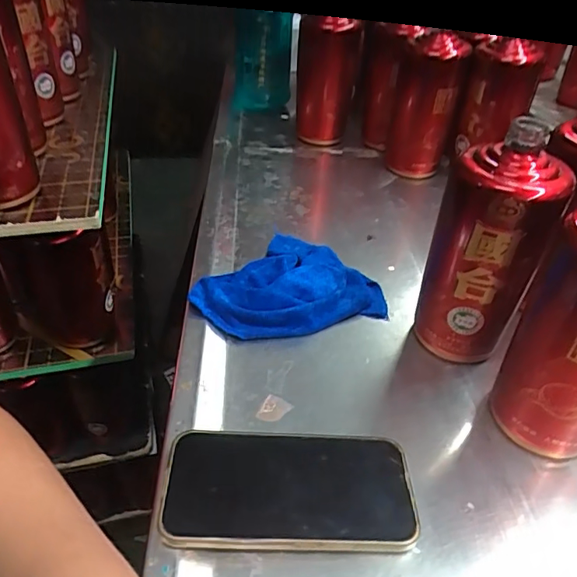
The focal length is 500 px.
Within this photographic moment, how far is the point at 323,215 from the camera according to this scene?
1.974ft

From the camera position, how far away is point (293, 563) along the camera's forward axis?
11.93 inches

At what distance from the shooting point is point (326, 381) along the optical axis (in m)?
0.41

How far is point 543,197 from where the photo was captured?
0.32 meters

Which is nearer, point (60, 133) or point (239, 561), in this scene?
point (239, 561)

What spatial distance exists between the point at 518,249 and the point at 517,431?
13.2 centimetres

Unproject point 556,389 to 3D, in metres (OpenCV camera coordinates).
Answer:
(0.171, 0.065, 0.321)

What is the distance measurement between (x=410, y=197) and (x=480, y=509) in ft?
1.31

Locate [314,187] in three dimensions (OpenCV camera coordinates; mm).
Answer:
(34, -133, 663)

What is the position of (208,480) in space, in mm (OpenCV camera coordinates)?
(-52, 125, 325)

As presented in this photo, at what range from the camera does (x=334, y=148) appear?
2.312ft

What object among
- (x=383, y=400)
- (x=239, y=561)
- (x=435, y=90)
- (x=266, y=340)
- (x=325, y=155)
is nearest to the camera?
(x=239, y=561)

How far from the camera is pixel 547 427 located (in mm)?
341

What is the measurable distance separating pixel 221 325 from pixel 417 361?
0.583 ft

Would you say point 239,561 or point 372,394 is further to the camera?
point 372,394

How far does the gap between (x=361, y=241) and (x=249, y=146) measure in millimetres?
250

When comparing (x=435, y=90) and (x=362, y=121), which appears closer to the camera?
(x=435, y=90)

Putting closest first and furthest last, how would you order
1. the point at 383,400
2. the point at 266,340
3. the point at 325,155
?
the point at 383,400 → the point at 266,340 → the point at 325,155

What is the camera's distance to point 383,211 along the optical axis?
1.993ft

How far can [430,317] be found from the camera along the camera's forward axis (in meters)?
0.42

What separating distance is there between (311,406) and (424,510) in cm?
10.9

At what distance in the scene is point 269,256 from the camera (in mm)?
509

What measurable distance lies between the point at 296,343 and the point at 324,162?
339 mm
